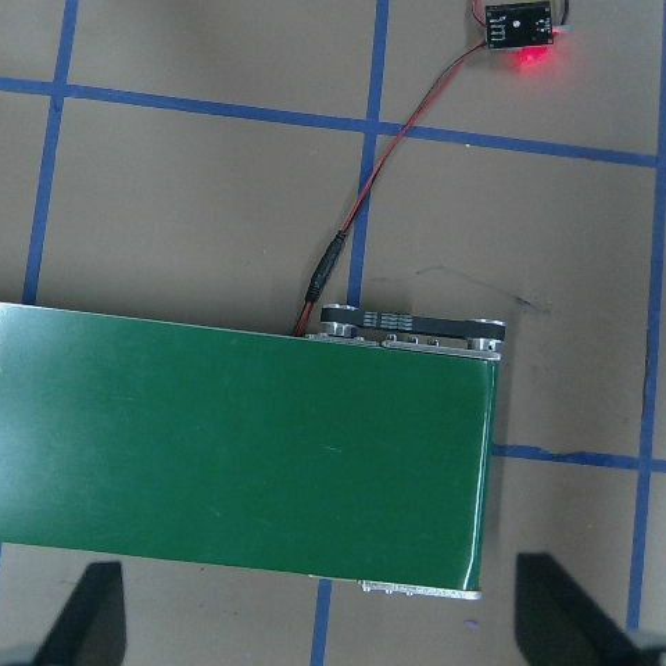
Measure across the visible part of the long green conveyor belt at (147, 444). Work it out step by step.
Actual span ≈ 14.8 cm
Edge pixels: (135, 554), (161, 324)
Span in the image = sqrt((161 - 135)^2 + (554 - 324)^2) = 231 px
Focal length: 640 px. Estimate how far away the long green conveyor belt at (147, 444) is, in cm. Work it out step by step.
Depth = focal length * actual span / span in the image = 640 * 14.8 / 231 = 41.0 cm
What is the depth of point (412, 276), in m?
0.491
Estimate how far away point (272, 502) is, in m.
0.415
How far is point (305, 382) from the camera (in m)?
0.420
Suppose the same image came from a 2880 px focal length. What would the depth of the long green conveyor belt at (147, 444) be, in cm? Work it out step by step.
Depth = focal length * actual span / span in the image = 2880 * 14.8 / 231 = 184.5 cm
